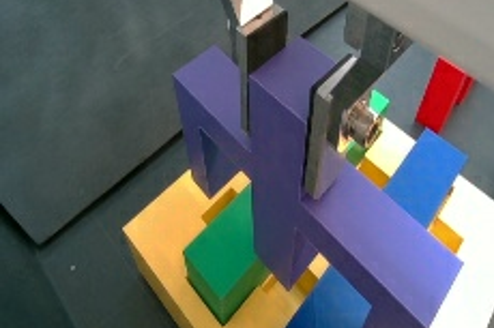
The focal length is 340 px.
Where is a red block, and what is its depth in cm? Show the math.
Location: (449, 84)
Edge pixels: (425, 88), (458, 104)
Span in pixels = sqrt((458 - 425)**2 + (104 - 88)**2) = 37 px
True span ~ 3.8 cm
Distance from the camera = focal length * true span / span in pixels = 340 * 3.8 / 37 = 34.9 cm
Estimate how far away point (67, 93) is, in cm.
30.5
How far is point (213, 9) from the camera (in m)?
0.38
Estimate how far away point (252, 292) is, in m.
0.24
